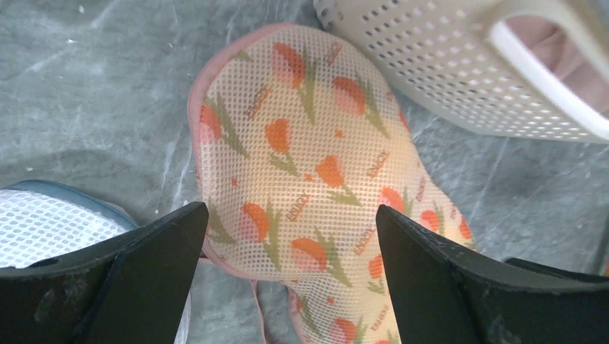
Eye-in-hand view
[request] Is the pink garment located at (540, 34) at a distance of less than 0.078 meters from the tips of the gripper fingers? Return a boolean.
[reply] False
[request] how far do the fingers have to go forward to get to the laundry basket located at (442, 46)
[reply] Still 82 millimeters.
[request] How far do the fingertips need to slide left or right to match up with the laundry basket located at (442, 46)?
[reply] Looks like 82 millimeters right.
